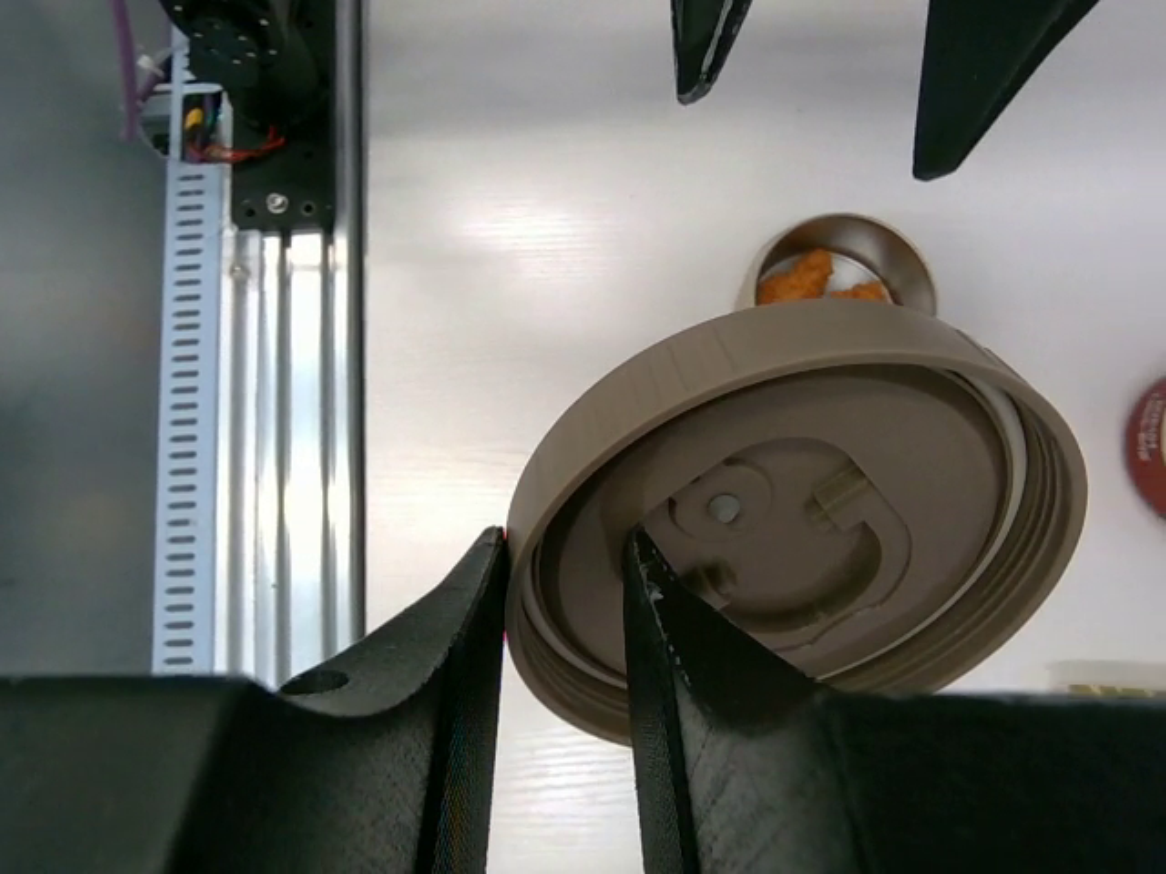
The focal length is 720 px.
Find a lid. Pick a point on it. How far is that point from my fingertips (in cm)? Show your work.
Where the fingertips would meet: at (564, 540), depth ≈ 14.9 cm
Lid: at (840, 468), depth ≈ 14.1 cm
Ahead = object depth − fingertip depth = 14.1 − 14.9 = -0.8 cm
Right of the fingertips ≈ 5.5 cm
Down from the fingertips ≈ -1.5 cm
Straight-line distance = √(ahead² + right² + down²) = √((-0.8)² + 5.5² + (-1.5)²) = 5.8 cm
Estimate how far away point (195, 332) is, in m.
0.478
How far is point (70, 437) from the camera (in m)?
0.469
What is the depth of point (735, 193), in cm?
48.5
